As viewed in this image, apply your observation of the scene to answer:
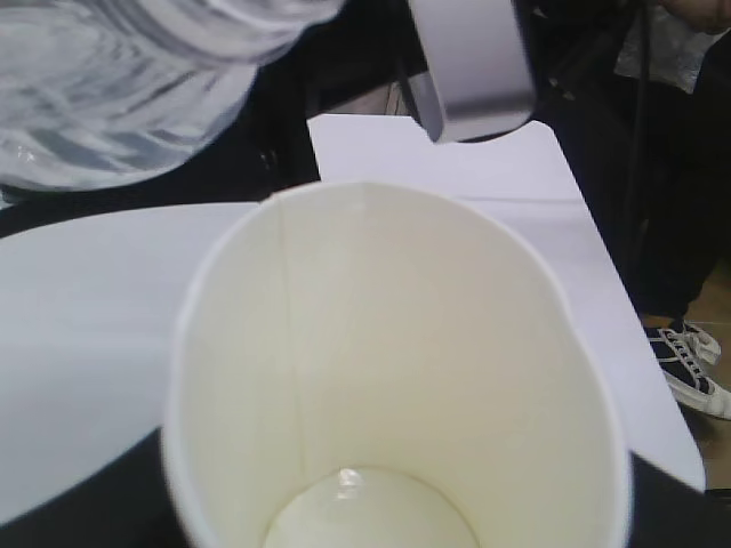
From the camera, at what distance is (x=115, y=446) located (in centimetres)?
25.0

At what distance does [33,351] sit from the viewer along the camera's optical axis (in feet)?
0.975

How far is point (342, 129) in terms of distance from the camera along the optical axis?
540 mm

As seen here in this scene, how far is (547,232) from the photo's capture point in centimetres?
39.9

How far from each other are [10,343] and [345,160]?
0.929ft

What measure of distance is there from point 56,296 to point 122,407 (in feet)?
0.347

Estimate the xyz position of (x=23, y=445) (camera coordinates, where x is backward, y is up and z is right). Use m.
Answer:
(-0.250, -0.084, -0.151)

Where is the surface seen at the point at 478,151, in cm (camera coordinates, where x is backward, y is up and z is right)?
(-50.3, 9.3, 10.1)

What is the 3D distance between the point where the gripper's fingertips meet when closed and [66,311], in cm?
26.6

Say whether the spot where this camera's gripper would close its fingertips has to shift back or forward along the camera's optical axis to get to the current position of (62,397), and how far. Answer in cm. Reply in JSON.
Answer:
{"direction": "forward", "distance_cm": 15.1}

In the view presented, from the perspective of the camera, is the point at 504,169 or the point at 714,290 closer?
the point at 504,169

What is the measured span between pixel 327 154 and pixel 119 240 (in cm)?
19.2

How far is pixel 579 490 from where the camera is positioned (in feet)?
0.238

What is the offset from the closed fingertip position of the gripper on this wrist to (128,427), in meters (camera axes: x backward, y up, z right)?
(-0.137, -0.047, -0.110)

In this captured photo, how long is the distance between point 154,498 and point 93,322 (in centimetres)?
27.4

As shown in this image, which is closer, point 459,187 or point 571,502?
point 571,502

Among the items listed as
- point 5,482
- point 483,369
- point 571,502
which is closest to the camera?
point 571,502

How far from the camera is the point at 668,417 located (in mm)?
272

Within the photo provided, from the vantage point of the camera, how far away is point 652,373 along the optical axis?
0.294 m

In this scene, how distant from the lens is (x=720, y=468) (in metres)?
1.236

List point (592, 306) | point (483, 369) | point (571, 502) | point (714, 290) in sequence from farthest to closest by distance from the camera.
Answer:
point (714, 290) → point (592, 306) → point (483, 369) → point (571, 502)

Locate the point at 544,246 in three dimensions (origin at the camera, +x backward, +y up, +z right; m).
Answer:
(-0.386, 0.006, 0.123)

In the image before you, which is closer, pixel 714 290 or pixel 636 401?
pixel 636 401

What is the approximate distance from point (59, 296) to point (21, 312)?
2.1 centimetres

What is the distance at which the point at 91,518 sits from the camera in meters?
0.067

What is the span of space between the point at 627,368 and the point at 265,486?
0.783ft

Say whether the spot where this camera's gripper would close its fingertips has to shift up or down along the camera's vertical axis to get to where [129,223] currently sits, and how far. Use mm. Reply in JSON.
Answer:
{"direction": "up", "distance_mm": 54}
